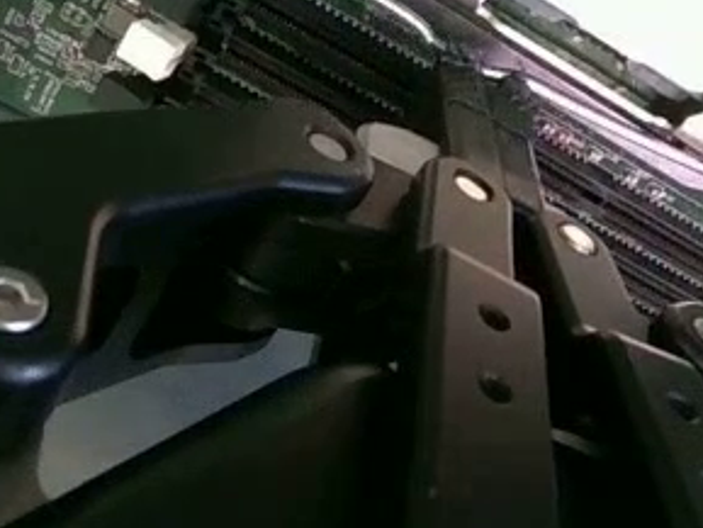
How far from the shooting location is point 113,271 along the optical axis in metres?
0.090

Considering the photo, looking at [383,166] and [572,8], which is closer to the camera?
[383,166]

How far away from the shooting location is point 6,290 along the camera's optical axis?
0.073 m

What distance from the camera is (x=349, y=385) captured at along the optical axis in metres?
0.086

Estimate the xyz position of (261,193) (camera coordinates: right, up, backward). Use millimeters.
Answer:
(-9, 7, -100)

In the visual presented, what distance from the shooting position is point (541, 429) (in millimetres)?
81

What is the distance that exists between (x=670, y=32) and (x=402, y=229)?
6.2 cm

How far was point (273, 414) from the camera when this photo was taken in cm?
8.0

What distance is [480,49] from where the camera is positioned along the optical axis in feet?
0.502

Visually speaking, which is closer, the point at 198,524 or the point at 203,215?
the point at 198,524

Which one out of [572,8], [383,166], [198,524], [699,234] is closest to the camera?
[198,524]

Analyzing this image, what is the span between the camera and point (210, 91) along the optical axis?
0.156 meters

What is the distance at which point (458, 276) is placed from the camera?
94 millimetres

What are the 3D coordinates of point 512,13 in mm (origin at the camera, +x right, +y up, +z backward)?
(25, 40, -149)

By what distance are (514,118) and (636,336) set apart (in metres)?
0.045

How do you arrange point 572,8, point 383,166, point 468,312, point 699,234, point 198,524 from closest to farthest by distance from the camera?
point 198,524
point 468,312
point 383,166
point 572,8
point 699,234

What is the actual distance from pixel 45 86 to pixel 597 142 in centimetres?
9.6

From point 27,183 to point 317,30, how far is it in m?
0.078

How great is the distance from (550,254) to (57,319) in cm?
6.2

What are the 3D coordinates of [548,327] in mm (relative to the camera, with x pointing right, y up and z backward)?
(22, -7, -106)

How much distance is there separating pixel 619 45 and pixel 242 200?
2.95 inches

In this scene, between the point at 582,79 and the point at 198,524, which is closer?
the point at 198,524

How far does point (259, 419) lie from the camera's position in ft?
0.259
